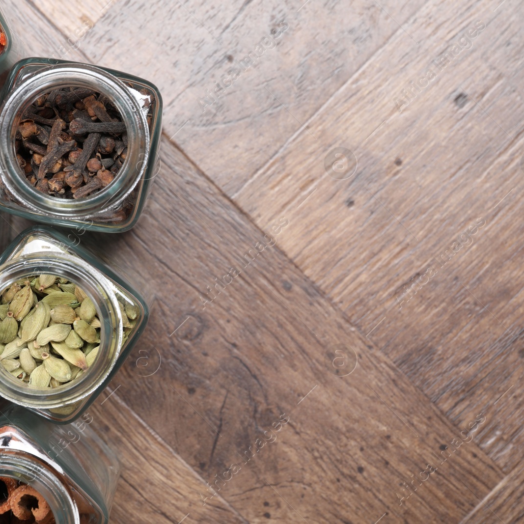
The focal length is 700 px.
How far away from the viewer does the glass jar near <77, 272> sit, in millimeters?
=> 213
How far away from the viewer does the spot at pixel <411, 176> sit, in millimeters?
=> 273
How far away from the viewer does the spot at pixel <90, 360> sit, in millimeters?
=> 223
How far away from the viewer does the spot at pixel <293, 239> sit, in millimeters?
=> 271
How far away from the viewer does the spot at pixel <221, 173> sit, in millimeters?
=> 267
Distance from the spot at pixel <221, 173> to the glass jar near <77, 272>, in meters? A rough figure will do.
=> 0.08
